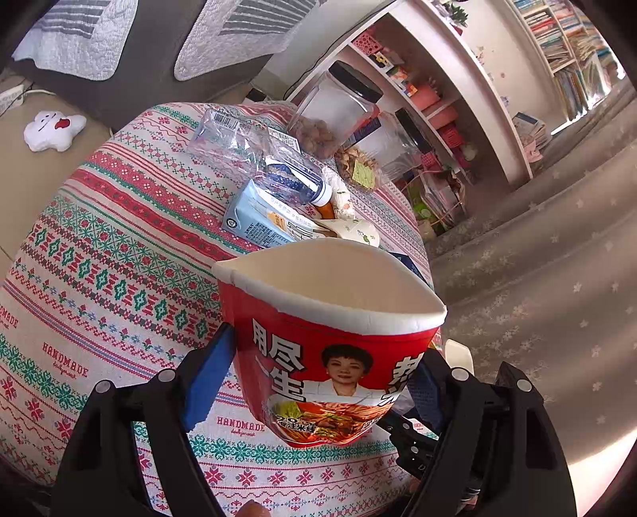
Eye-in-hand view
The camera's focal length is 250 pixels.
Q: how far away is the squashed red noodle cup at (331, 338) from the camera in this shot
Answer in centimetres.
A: It's roughly 6.8 centimetres from the lens.
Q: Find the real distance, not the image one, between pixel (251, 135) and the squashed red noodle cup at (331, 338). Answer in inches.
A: That's roughly 9.4 inches.
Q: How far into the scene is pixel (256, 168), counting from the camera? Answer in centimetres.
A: It's about 27.5 centimetres away.
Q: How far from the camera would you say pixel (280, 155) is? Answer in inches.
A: Approximately 11.6 inches.
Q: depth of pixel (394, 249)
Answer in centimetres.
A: I'd estimate 45.0 centimetres.
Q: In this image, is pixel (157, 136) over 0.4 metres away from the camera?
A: nope
